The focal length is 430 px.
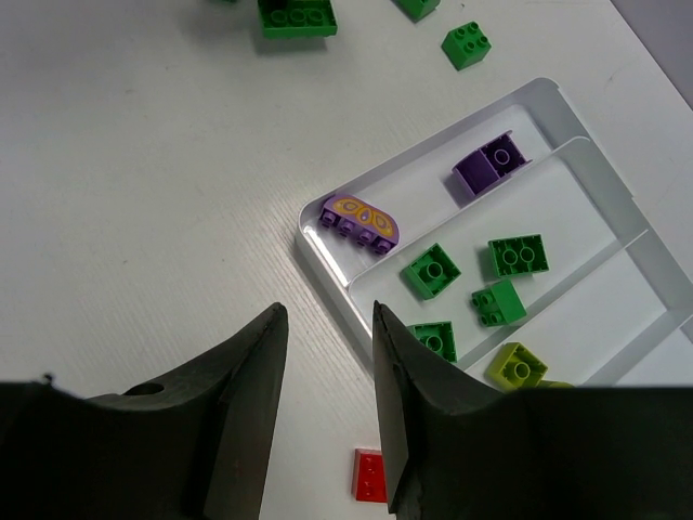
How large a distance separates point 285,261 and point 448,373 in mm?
265

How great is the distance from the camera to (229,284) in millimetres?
330

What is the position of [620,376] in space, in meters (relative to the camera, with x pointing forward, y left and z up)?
(0.341, -0.223, -0.090)

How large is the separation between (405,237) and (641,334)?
9.19 inches

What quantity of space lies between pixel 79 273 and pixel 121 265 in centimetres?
3.0

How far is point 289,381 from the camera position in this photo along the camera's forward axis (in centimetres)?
32.2

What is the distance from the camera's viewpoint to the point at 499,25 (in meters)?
0.430

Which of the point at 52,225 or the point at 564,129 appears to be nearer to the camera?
the point at 52,225

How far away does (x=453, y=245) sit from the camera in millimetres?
365

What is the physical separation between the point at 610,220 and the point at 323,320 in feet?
0.937

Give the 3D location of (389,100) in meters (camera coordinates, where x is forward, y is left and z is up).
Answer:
(0.389, -0.039, 0.153)

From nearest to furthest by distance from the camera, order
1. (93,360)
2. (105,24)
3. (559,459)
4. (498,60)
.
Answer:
(559,459) < (93,360) < (105,24) < (498,60)

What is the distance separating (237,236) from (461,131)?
0.222 meters

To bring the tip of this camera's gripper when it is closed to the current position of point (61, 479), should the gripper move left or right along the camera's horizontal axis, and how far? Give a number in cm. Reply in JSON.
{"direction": "left", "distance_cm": 1.9}

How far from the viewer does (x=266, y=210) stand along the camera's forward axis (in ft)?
1.140

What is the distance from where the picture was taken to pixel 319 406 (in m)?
0.322

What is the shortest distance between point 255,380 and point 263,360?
0.033ft

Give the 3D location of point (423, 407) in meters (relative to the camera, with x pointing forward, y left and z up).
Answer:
(0.063, -0.011, -0.021)

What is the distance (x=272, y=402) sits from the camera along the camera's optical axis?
122mm

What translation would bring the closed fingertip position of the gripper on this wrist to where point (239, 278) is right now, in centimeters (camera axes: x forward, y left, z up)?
(18.3, 7.7, 0.7)

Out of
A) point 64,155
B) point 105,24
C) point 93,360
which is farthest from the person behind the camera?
point 105,24

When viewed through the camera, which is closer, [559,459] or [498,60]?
[559,459]

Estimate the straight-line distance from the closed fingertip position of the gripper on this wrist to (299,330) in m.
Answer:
0.188

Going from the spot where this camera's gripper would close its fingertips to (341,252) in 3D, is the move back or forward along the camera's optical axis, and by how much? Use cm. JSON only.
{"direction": "forward", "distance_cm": 19.8}

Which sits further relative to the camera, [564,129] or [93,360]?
[564,129]

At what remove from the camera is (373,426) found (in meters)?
0.326

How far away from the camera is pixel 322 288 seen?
34.1 cm
